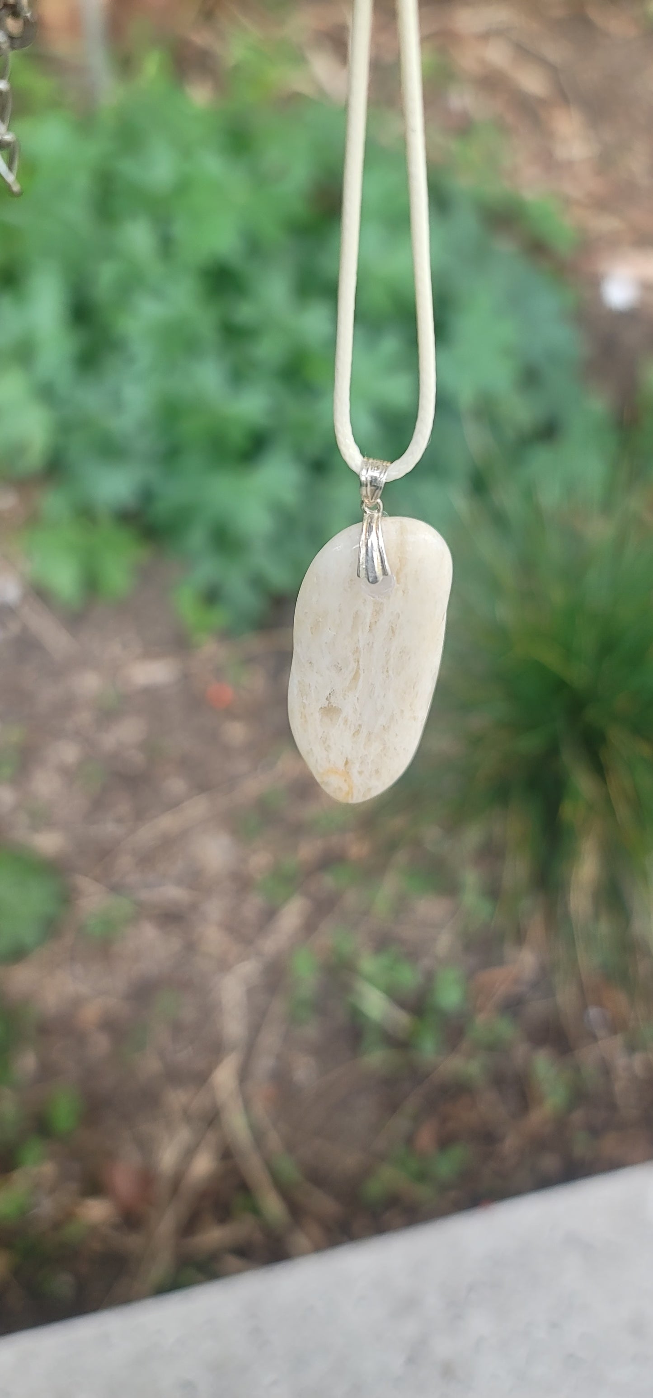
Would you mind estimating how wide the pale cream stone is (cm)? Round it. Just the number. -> 2
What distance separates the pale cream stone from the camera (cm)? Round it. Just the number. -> 19
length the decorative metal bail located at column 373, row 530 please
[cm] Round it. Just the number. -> 2
